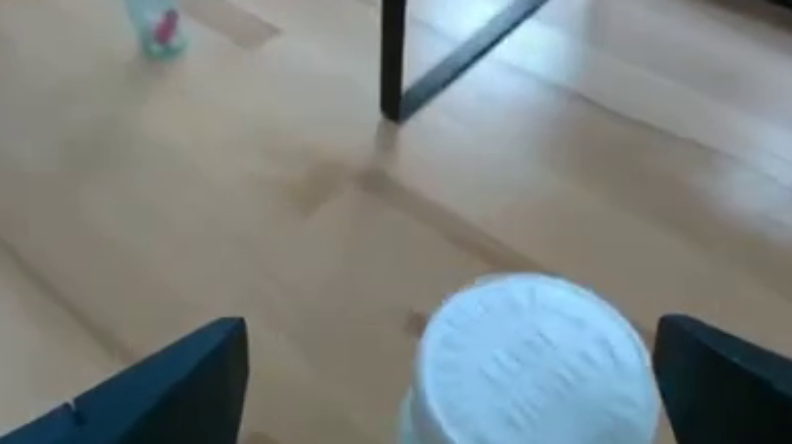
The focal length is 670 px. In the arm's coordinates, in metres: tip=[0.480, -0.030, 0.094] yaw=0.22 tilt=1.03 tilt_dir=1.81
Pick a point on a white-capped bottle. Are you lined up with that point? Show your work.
White-capped bottle: at (526, 426)
Going straight down, the gripper lands at: (467, 378)
Gap right in the image: about 0.009 m
Gap up in the image: about -0.008 m
Image right, in the arm's axes = (cos(yaw), sin(yaw)) = (cos(0.22), sin(0.22)) = (0.976, 0.218)
Image up, in the arm's axes = (-sin(yaw), cos(yaw)) = (-0.218, 0.976)
Move = gap right * image right + gap up * image up = 0.009 * (0.976, 0.218) + (-0.008) * (-0.218, 0.976) = (0.011, -0.006) m
Target = tip + move = (0.480, -0.030) + (0.011, -0.006) = (0.491, -0.036) m
Length of the move = sqrt(0.011^2 + (-0.006)^2) = 0.013 m
Lined up (within 0.02 m)? 0.013 < 0.02, so yes
